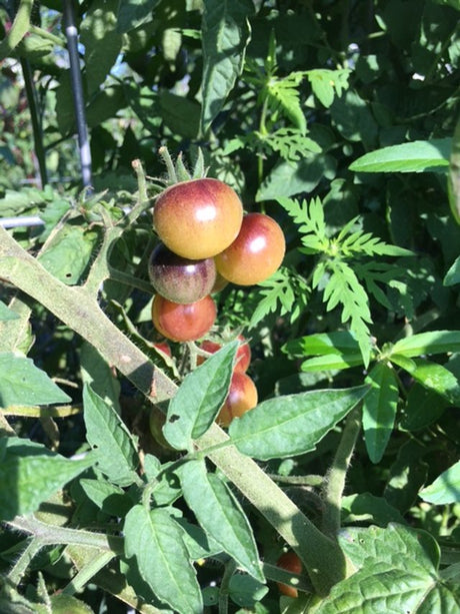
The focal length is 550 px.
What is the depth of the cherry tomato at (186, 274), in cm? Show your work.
Edges: (147, 265), (214, 285)
Actual size ~ 2.3 cm
Apparent size = sqrt((214 - 147)**2 + (285 - 265)**2) = 70 px
Depth = focal length * actual size / apparent size = 550 * 2.3 / 70 = 18.1 cm
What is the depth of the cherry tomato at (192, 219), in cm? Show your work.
Edges: (152, 219), (242, 219)
Actual size ~ 2.7 cm
Apparent size = 242 - 152 = 90 px
Depth = focal length * actual size / apparent size = 550 * 2.7 / 90 = 16.5 cm
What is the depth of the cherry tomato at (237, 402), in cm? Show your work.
Edges: (245, 373), (225, 426)
Actual size ~ 2.1 cm
Apparent size = sqrt((245 - 225)**2 + (426 - 373)**2) = 57 px
Depth = focal length * actual size / apparent size = 550 * 2.1 / 57 = 20.3 cm
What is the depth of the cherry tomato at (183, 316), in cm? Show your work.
Edges: (151, 318), (216, 318)
Actual size ~ 2.3 cm
Apparent size = 216 - 151 = 65 px
Depth = focal length * actual size / apparent size = 550 * 2.3 / 65 = 19.5 cm
